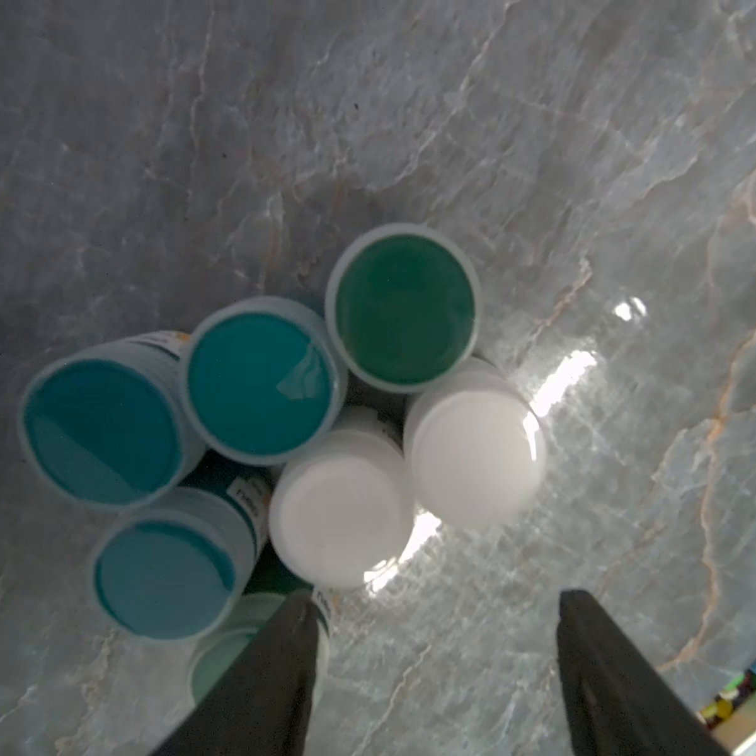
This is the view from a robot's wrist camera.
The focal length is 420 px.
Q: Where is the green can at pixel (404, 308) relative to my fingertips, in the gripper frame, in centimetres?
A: left 0.5 centimetres, up 6.0 centimetres, forward 2.2 centimetres
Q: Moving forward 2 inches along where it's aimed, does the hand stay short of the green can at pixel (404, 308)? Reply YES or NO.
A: NO
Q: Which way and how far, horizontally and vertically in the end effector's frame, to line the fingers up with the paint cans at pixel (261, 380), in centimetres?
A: left 3.5 centimetres, up 4.7 centimetres
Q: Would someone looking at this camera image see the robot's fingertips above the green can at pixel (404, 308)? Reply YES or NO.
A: NO
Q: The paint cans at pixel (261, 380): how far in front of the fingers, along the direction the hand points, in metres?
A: 0.016 metres
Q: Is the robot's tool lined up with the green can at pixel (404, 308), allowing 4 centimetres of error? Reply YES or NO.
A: NO
